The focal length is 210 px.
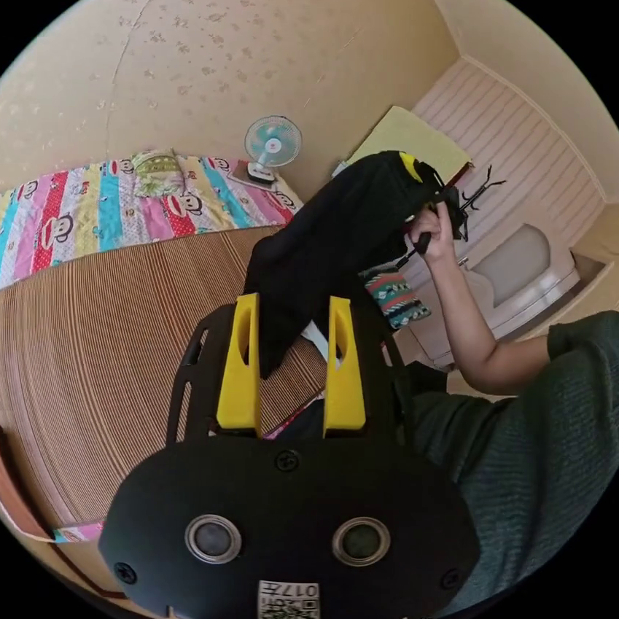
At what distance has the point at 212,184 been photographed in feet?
3.35

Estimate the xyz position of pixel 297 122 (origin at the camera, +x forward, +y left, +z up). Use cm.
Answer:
(126.1, 7.6, 153.1)

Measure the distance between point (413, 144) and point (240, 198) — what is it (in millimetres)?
1858

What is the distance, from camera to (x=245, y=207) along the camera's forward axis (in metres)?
1.05

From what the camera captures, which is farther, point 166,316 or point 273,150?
point 273,150

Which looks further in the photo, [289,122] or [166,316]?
[289,122]

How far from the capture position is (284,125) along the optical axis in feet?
3.18

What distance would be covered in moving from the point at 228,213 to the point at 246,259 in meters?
0.34

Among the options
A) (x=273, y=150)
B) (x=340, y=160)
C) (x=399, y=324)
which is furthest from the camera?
(x=340, y=160)

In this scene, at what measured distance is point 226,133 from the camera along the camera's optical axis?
104.2cm

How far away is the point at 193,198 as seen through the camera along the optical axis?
0.88m

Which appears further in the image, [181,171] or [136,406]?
[181,171]

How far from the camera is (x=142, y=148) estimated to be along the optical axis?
75.4cm

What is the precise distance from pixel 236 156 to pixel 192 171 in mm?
469

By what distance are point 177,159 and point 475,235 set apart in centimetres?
294.4

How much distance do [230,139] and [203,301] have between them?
1.30 meters

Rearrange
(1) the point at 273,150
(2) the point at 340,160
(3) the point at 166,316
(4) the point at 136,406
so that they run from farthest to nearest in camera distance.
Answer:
(2) the point at 340,160 > (1) the point at 273,150 > (3) the point at 166,316 > (4) the point at 136,406

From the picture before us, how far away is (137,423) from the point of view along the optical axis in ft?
1.27

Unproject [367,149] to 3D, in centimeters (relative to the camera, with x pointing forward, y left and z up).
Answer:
(182.4, -67.4, 176.1)

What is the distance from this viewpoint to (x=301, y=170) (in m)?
1.80

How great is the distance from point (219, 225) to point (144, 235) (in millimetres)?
361

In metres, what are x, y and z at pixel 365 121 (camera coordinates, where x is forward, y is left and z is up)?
(1.541, -0.623, 1.933)

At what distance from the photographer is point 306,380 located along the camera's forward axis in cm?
72.5
